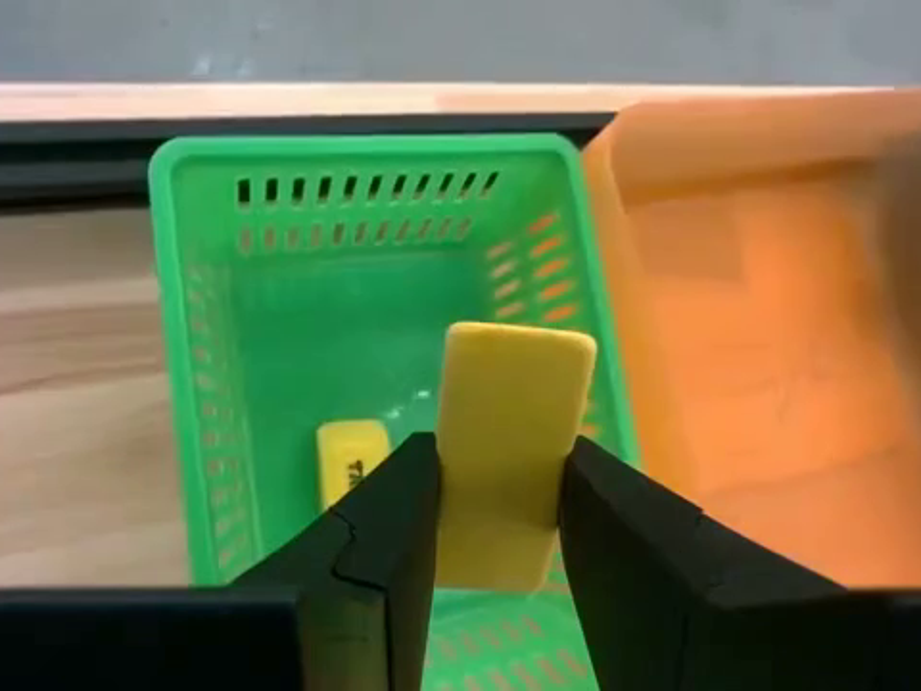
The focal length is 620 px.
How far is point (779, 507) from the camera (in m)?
0.25
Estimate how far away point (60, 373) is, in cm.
18.2
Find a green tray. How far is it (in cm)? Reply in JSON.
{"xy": [346, 240], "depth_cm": 19.9}
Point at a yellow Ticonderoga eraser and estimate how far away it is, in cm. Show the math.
Position in the image: (517, 367)
Opposite edges: (439, 451), (563, 465)
Apparent size = √((563 − 439)² + (465 − 451)²) = 125 px
Physical size ≈ 1.9 cm
Depth = focal length × physical size / apparent size = 620 × 1.9 / 125 = 9.4 cm
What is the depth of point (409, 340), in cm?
21.2
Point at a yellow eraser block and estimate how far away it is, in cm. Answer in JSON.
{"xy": [354, 444], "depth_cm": 19.1}
